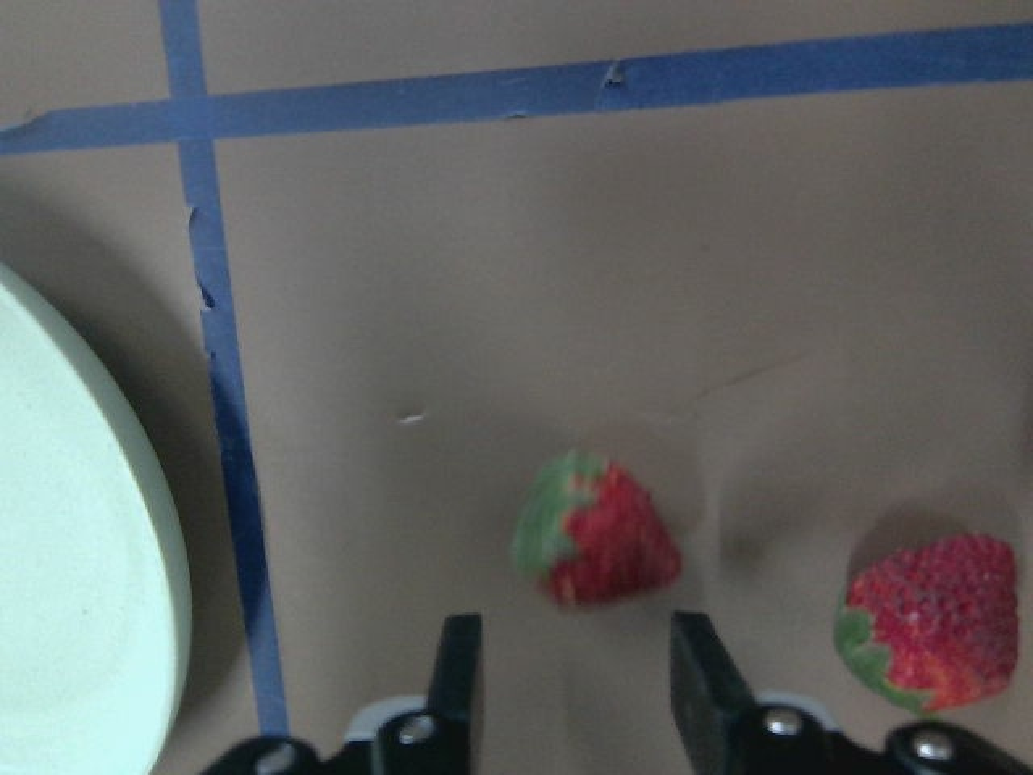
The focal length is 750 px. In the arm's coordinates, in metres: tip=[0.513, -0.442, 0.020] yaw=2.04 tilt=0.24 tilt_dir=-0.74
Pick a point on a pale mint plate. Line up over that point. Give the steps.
Pale mint plate: at (66, 564)
Going straight down, the gripper lands at: (590, 610)
Offset right in the picture ≈ -0.145 m
Offset up in the picture ≈ 0.003 m
Picture right, in the arm's axes = (cos(yaw), sin(yaw)) = (cos(2.04), sin(2.04)) = (-0.452, 0.892)
Picture up, in the arm's axes = (-sin(yaw), cos(yaw)) = (-0.892, -0.452)
Move = offset right × picture right + offset up × picture up = -0.145 × (-0.452, 0.892) + 0.003 × (-0.892, -0.452) = (0.063, -0.131) m
Target = tip + move = (0.513, -0.442) + (0.063, -0.131) = (0.576, -0.573) m
Length of the move = √(0.063² + (-0.131)²) = 0.145 m
Lined up already (within 0.02 m)? 0.145 ≥ 0.02, so no
